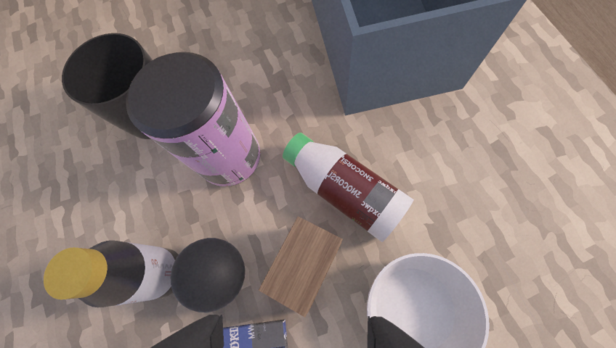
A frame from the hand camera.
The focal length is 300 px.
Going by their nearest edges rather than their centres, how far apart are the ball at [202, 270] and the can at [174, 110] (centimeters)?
5.3 cm
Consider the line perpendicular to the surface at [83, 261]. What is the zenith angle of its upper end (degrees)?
0°
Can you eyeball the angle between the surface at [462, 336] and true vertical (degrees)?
21°
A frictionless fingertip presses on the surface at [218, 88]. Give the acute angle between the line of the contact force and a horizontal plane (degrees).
46°
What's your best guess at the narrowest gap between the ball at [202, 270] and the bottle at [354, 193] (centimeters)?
8.1 cm
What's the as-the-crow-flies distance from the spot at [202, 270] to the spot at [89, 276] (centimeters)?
6.8 cm
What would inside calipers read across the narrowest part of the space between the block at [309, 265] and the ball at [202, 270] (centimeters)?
1.9 cm
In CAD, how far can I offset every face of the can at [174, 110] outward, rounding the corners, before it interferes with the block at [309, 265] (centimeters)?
7.2 cm
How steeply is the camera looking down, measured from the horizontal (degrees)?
72°
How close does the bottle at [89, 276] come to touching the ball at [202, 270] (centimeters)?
0.6 cm
